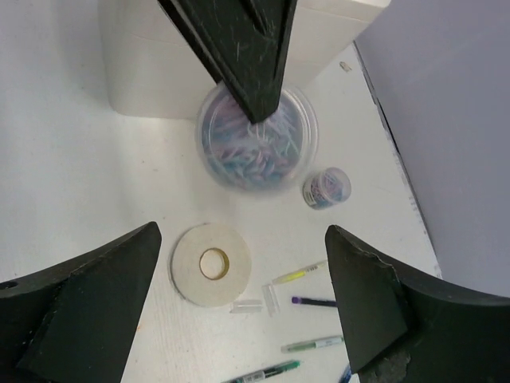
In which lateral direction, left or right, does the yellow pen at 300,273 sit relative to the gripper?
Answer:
right
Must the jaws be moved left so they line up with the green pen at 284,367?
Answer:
No
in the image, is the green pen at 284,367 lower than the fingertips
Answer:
Yes
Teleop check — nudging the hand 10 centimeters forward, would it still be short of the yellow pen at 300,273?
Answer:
Yes
